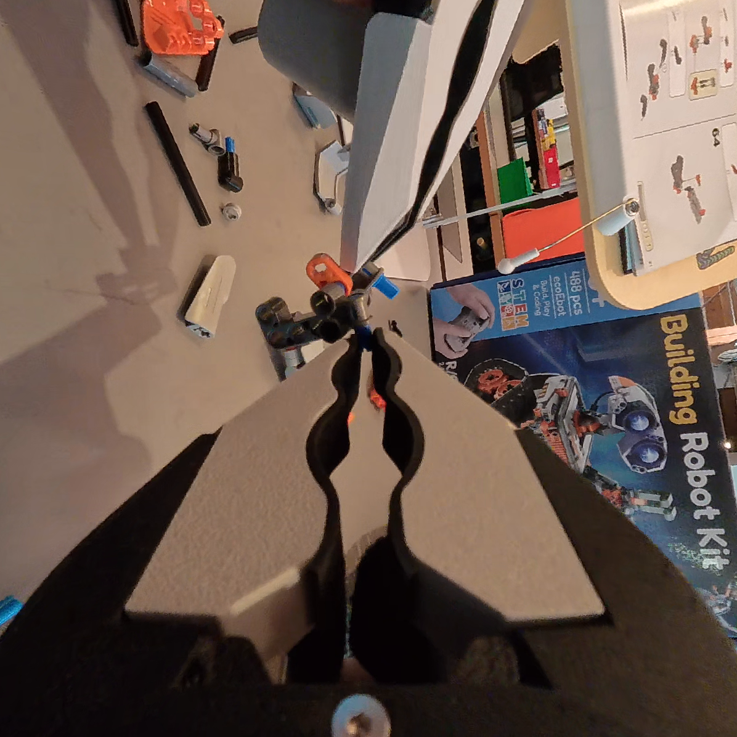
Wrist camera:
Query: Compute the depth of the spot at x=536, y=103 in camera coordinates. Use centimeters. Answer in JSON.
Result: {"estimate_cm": 396.4}
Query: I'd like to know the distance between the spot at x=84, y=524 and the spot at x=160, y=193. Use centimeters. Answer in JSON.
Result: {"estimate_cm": 12.3}
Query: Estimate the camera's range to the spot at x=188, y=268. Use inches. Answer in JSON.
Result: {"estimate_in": 7.9}
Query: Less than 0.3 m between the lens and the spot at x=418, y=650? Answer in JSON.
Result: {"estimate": true}
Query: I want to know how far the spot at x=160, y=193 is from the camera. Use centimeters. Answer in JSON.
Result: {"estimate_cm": 19.3}
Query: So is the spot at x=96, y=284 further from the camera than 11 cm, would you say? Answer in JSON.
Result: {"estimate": true}
